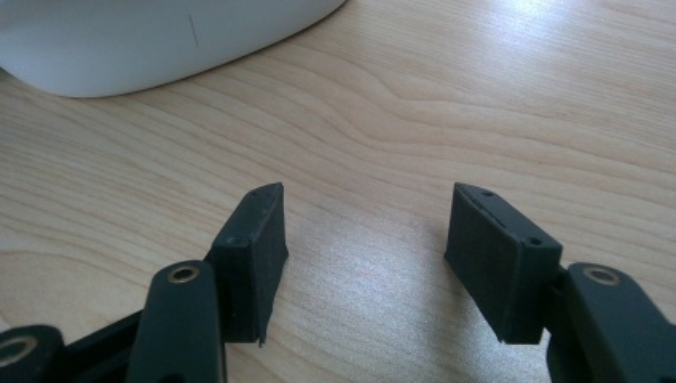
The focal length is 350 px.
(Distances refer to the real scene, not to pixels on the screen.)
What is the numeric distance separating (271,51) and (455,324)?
0.438ft

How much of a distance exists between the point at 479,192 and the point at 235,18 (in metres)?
0.11

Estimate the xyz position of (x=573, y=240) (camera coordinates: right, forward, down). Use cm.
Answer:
(7.6, 11.1, 1.6)

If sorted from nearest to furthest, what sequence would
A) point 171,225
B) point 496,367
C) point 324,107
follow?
point 496,367
point 171,225
point 324,107

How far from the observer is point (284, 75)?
0.493ft

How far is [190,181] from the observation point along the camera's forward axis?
124mm

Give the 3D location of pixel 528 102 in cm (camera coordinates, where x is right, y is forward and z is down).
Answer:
(7.8, 14.1, -3.6)

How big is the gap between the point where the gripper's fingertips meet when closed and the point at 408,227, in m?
0.02

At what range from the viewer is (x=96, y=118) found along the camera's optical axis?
0.14m

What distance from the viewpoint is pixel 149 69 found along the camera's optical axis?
135 mm

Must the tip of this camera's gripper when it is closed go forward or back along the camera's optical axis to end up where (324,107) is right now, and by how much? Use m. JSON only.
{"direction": "forward", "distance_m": 0.028}

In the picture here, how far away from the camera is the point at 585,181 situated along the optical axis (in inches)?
4.81

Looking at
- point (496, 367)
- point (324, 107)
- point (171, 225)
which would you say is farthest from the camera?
point (324, 107)

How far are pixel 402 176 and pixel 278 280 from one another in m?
0.06

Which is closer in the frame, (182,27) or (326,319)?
(326,319)

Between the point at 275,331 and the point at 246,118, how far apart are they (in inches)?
3.21

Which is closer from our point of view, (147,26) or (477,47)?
(147,26)

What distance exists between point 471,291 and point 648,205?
84 mm

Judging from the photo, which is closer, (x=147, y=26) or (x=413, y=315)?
(x=413, y=315)

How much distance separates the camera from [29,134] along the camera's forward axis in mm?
135

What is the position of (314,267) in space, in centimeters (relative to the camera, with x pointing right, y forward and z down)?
(-0.7, 10.7, 2.3)

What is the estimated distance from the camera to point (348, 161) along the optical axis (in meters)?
0.13

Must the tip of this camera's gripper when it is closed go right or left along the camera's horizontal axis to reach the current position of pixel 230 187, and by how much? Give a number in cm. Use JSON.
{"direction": "left", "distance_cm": 4.6}

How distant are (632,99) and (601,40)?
3.8 cm

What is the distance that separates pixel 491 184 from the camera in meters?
0.12

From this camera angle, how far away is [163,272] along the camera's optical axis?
0.07 metres

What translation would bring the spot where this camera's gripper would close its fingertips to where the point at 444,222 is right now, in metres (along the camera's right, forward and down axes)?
(0.026, 0.002, 0.004)
